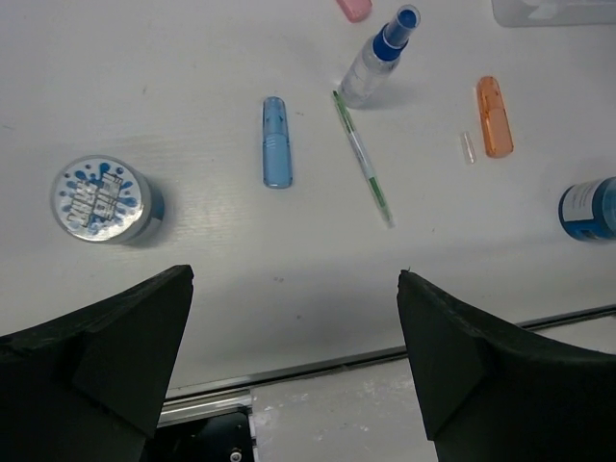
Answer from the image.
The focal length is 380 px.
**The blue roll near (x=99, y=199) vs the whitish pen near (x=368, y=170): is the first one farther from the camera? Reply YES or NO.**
NO

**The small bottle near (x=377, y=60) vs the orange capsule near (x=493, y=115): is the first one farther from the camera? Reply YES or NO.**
NO

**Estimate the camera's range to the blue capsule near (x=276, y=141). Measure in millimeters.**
around 346 mm

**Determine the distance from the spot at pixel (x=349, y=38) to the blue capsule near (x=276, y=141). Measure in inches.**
around 5.3 in

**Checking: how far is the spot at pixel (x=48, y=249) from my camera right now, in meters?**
around 0.321 m

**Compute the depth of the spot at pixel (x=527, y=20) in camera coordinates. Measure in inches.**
around 15.7 in

